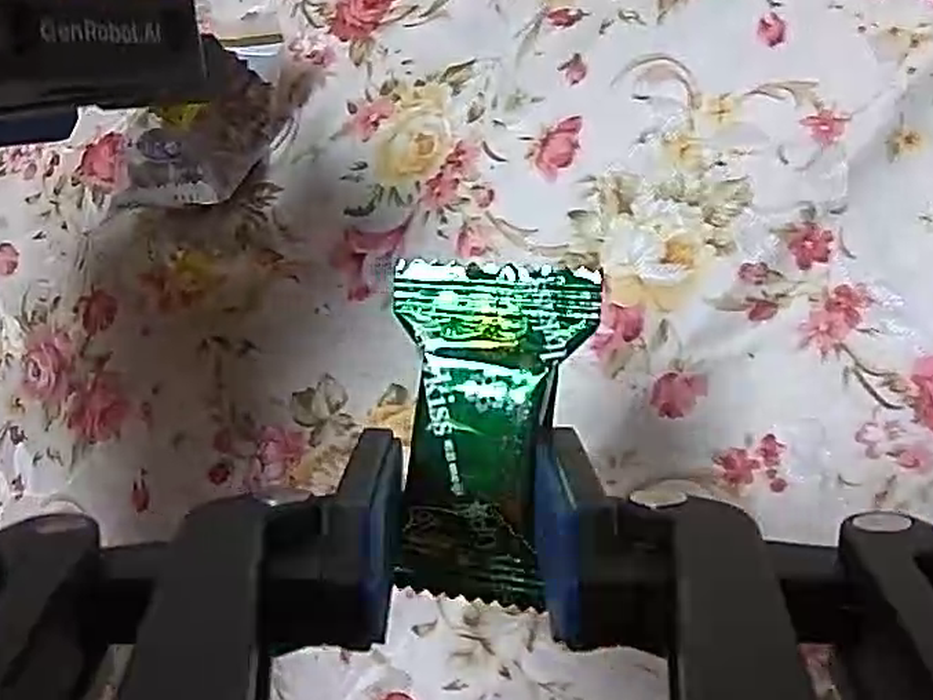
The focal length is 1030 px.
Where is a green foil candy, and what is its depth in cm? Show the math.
Pixel: (496, 330)
Endpoints: (481, 597), (498, 263)
Apparent span = sqrt((498 - 481)^2 + (597 - 263)^2) = 334 px
Actual span: about 4.5 cm
Depth = focal length * actual span / apparent span = 1030 * 4.5 / 334 = 13.9 cm
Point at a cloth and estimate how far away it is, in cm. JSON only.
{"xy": [749, 24], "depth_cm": 27.6}
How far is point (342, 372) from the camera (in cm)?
29.3
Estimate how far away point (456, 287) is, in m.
0.140
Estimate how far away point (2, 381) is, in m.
0.346
